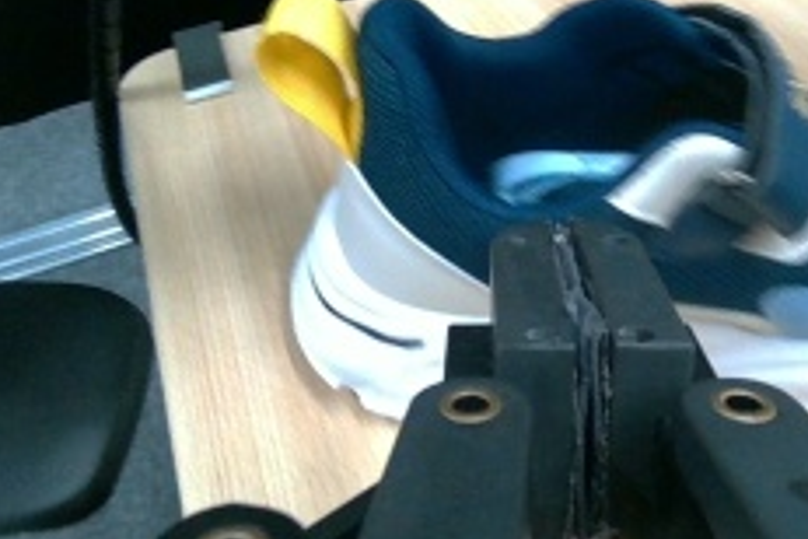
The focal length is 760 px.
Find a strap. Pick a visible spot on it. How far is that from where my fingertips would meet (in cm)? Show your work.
Where the fingertips would meet: pixel (554, 295), depth: about 11.2 cm
Strap: pixel (309, 40), depth: about 16.4 cm
Forward = object depth - fingertip depth = 16.4 - 11.2 = 5.2 cm
Right of the fingertips: about -4.9 cm
Down from the fingertips: about -5.1 cm
Distance = sqrt(forward^2 + right^2 + down^2) = sqrt(5.2^2 + (-4.9)^2 + (-5.1)^2) = 8.8 cm
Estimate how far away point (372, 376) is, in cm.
20.7
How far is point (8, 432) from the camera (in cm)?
24.2
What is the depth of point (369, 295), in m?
0.20
